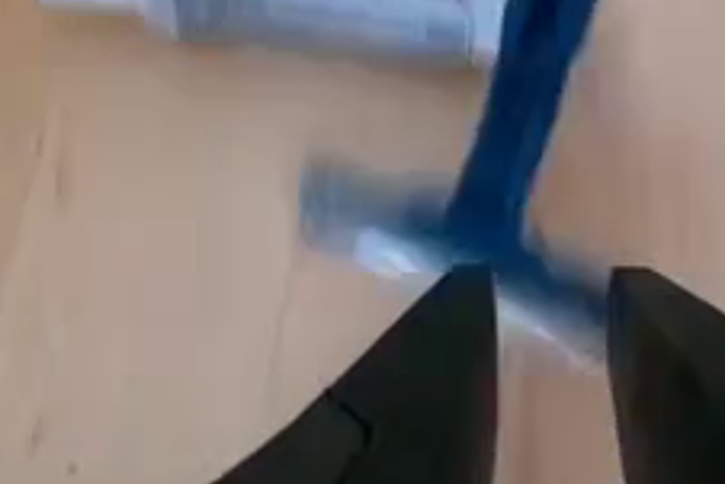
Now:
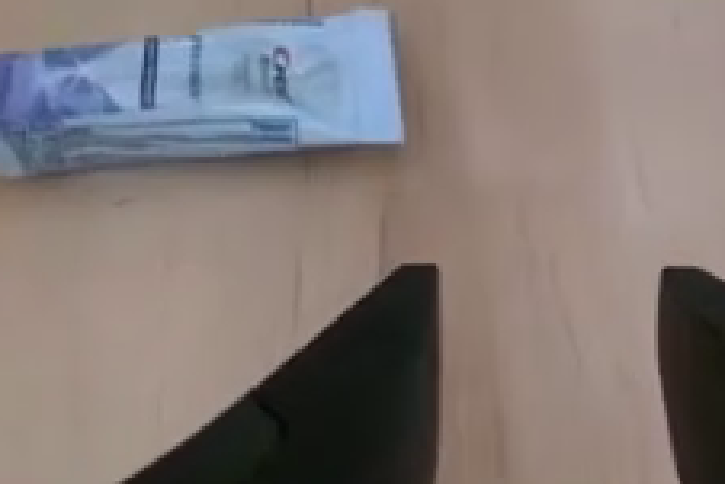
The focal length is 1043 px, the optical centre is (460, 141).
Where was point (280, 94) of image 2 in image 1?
[457, 0]
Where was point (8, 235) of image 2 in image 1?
[149, 90]
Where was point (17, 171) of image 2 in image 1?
[173, 26]
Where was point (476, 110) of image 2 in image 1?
[645, 56]
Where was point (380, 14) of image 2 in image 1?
out of view
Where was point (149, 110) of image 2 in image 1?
out of view
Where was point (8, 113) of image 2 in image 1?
out of view
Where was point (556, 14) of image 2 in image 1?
out of view
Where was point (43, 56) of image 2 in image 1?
out of view
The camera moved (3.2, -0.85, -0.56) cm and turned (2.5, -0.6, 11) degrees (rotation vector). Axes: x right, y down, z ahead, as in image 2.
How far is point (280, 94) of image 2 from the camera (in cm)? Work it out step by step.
Match in image 1: (457, 0)
Lens distortion: small
Corrected for the turn = (457, 0) rotated by (-2.5, 0.6, -11) degrees = (445, 48)
Parallax in x = 445 - 280 = 165 px
Pixels from centre = 445 - 460 = -15 px
Depth = (focal length × move right - pixels from centre × move ahead) / parallax = (1043 × 3.2 - (-15) × (-0.56)) / 165 = (3337.6 - 8.4) / 165 = 3329.2 / 165 = 20.2 cm
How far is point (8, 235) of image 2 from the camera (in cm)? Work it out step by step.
Match in image 1: (149, 90)
Lens distortion: small
Corrected for the turn = (149, 90) rotated by (-2.5, 0.6, -11) degrees = (161, 194)
Parallax in x = 161 - 8 = 153 px
Pixels from centre = 161 - 460 = -299 px
Depth = (focal length × move right - pixels from centre × move ahead) / parallax = (1043 × 3.2 - (-299) × (-0.56)) / 153 = (3337.6 - 167.44) / 153 = 3170.16 / 153 = 20.7 cm
